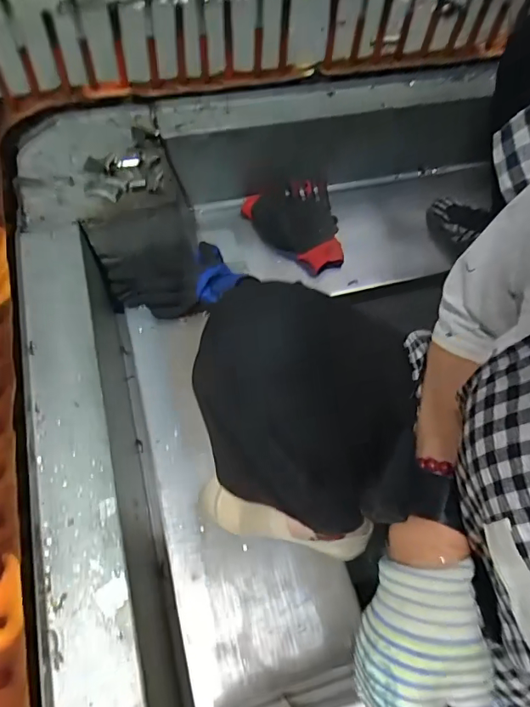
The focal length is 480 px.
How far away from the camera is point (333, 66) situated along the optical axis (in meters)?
1.049

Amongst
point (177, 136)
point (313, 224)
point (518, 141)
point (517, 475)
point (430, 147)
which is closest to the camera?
point (517, 475)

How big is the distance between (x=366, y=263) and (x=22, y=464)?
0.746 m

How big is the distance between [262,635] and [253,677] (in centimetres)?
5.1

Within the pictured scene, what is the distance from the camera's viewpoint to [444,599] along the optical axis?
1.099 ft

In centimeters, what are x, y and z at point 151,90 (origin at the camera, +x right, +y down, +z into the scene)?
(-22.2, -51.6, 94.5)

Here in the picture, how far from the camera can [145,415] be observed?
0.828m

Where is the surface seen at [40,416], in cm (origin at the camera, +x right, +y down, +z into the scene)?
(-28.7, 8.1, 61.6)

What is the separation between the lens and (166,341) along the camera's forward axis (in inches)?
36.58

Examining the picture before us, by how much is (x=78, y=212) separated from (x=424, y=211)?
2.516ft

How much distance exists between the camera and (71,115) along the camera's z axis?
89.8 cm

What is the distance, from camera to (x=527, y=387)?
0.823ft

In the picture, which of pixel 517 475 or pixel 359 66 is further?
pixel 359 66

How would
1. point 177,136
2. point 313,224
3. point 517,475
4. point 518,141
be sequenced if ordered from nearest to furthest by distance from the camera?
point 517,475
point 518,141
point 177,136
point 313,224

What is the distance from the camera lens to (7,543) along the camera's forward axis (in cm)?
53.2

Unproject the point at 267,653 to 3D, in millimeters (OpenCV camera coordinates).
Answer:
(3, 410, 658)

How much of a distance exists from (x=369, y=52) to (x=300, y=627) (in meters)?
1.142

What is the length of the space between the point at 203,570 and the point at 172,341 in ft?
1.380

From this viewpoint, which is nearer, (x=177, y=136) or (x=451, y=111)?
(x=177, y=136)

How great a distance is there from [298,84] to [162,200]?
1.442 ft

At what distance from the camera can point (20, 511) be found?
0.559 m

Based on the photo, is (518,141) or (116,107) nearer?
(518,141)

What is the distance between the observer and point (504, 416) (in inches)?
10.08
